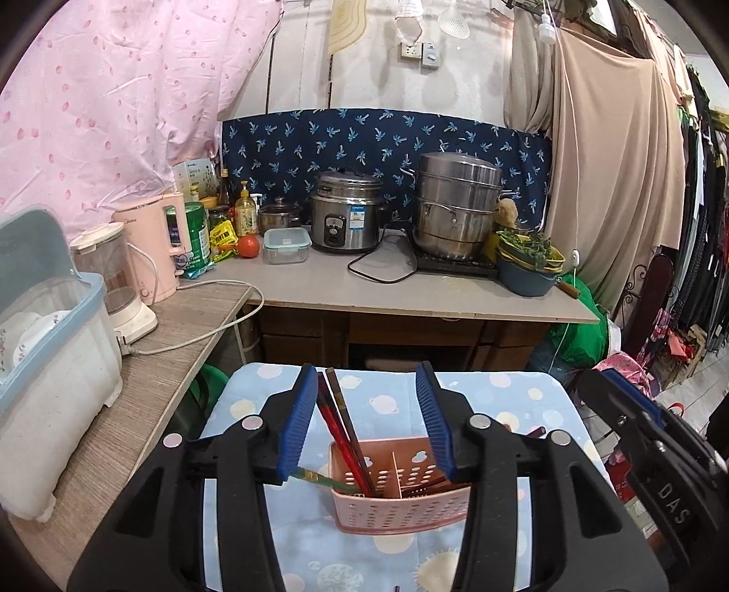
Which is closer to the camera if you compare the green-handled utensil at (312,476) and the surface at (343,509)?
Going with the green-handled utensil at (312,476).
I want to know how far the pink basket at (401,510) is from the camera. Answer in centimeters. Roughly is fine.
Somewhere near 20cm.
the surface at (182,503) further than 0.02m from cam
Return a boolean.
True
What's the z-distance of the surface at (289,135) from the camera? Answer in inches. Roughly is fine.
Roughly 39in from the viewpoint.
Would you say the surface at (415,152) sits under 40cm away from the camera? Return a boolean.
False
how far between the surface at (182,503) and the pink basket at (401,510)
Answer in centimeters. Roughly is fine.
About 23cm apart.
